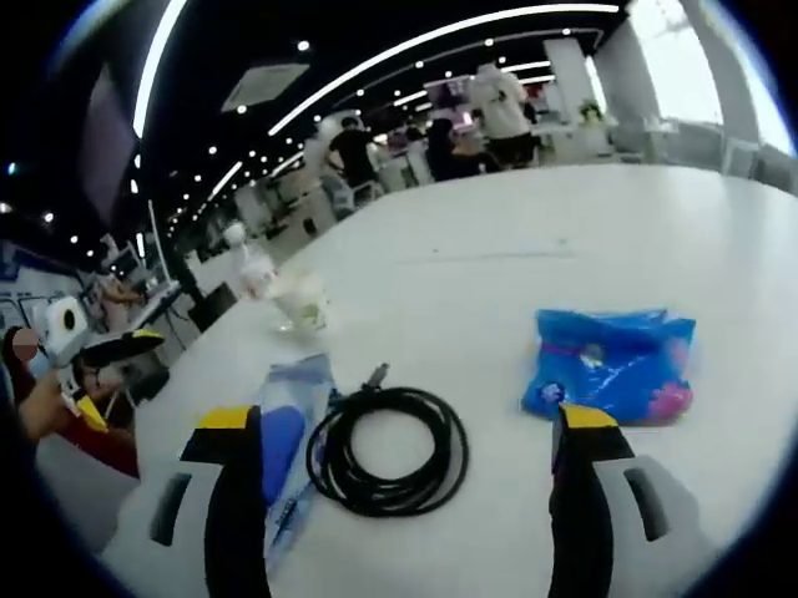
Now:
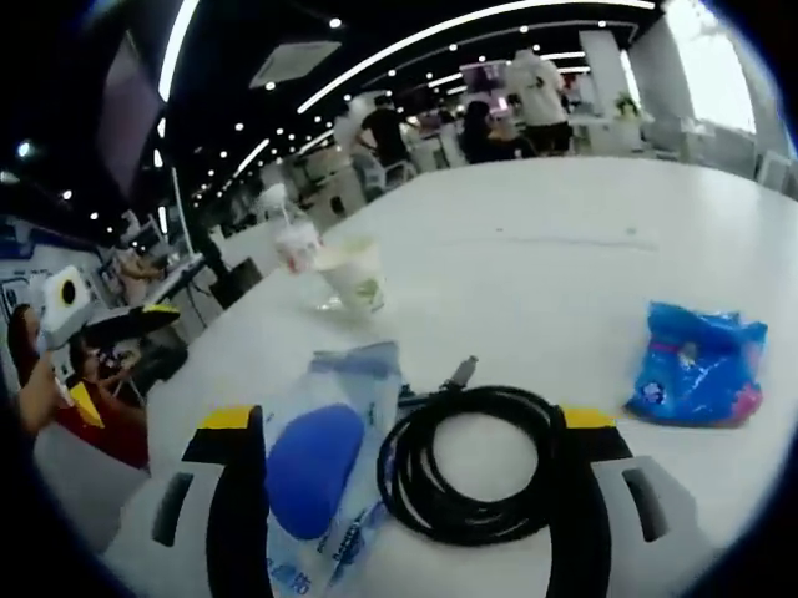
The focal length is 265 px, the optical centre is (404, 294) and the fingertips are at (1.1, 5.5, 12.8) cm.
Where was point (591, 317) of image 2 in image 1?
[504, 326]
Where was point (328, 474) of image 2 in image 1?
[275, 460]
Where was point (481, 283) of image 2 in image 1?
[412, 300]
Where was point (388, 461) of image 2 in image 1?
[317, 448]
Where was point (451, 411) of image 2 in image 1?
[366, 408]
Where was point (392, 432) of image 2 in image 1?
[320, 426]
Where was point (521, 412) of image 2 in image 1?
[423, 409]
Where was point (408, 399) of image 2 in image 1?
[336, 399]
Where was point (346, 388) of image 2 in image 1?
[294, 393]
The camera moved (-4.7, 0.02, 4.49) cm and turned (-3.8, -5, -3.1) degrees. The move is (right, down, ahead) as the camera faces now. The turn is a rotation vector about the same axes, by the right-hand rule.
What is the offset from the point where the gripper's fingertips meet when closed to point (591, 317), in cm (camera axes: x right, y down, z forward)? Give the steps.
In image 1: (504, 326)
Lens distortion: too large to triangulate
Depth by eye ~ 18.2 cm
Right of the camera ~ 15.8 cm
Down from the camera ~ 1.9 cm
From the fingertips = (right, down, depth) - fingertips = (15.8, 1.9, 18.2) - (1.1, 5.5, 12.8) = (14.7, -3.6, 5.4) cm
If I closed now, would that point be between the fingertips? no
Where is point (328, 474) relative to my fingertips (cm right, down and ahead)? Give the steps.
In image 1: (275, 460)
Lens distortion: too large to triangulate
Depth by eye ~ 14.1 cm
Right of the camera ~ -5.0 cm
Down from the camera ~ 12.0 cm
From the fingertips = (right, down, depth) - fingertips = (-5.0, 12.0, 14.1) - (1.1, 5.5, 12.8) = (-6.1, 6.5, 1.3) cm
If I closed now, would that point be between the fingertips? no
